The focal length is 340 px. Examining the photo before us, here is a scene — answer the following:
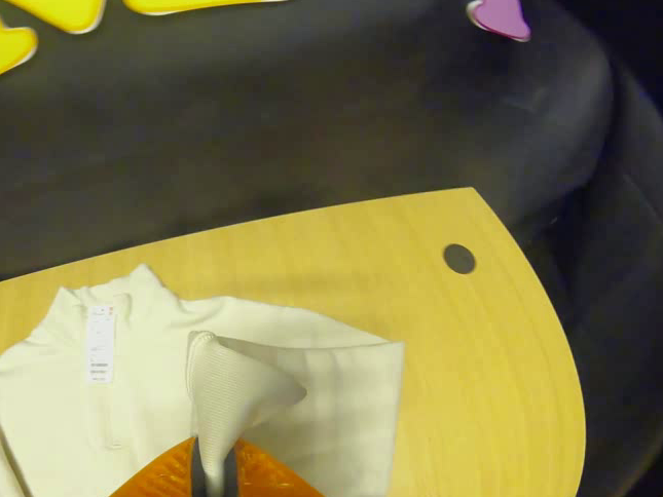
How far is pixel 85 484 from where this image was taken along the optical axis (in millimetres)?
202

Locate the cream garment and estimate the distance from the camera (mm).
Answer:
[37, 425], 224 mm

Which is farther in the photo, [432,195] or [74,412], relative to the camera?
[432,195]

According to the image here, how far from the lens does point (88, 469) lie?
0.21 metres

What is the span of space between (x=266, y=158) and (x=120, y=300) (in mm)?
299

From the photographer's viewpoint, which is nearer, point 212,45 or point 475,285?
point 212,45

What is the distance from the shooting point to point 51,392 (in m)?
0.26

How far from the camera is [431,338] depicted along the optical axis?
415 mm

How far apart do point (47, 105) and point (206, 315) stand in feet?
1.15

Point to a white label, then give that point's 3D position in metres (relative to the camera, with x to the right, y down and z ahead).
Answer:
(100, 342), at (-0.291, 0.135, 0.324)

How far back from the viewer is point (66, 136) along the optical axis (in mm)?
262

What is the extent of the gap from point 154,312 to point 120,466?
232 mm

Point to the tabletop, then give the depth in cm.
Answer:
(480, 374), 38.9 cm

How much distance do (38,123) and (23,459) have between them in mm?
495

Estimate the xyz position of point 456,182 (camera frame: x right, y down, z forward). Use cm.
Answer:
(26.3, -15.3, 61.8)

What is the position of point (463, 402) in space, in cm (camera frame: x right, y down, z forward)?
(19.0, 20.5, 35.9)

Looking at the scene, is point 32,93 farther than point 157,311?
No

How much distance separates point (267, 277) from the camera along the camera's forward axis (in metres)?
0.45

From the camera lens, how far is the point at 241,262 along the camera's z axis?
45.7 cm

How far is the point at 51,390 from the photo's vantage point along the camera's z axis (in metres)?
0.26
